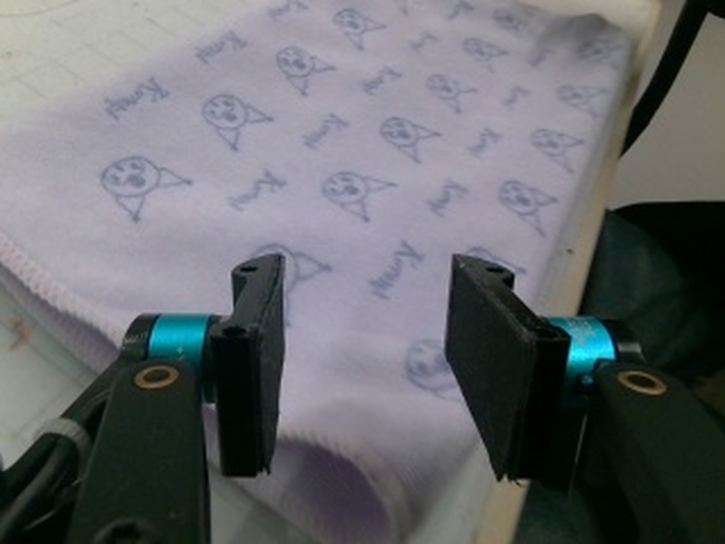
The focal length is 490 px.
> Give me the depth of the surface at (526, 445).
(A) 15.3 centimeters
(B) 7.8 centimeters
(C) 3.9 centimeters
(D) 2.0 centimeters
(B)
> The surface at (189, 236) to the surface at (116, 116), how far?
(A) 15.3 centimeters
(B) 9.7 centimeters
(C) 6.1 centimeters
(C)
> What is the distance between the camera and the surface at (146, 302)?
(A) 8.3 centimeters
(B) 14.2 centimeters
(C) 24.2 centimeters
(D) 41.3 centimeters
(B)
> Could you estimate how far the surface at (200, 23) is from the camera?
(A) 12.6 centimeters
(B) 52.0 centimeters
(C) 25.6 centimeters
(C)
